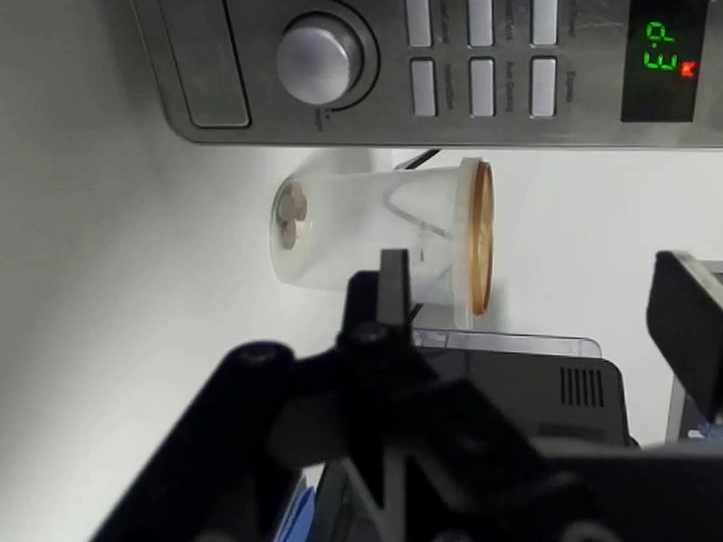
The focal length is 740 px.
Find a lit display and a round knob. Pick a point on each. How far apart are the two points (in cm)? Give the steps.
Lit display: at (665, 43), depth ≈ 24.4 cm
Round knob: at (320, 58), depth ≈ 26.6 cm
Gap in the image plane ≈ 11.7 cm
Depth gap = 26.6 - 24.4 = 2.2 cm
Distance = sqrt(gap in the image plane^2 + depth gap^2) = sqrt(11.7^2 + 2.2^2) = 11.9 cm
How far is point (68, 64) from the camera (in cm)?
28.0
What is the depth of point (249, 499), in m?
0.091
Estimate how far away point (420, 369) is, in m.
0.114
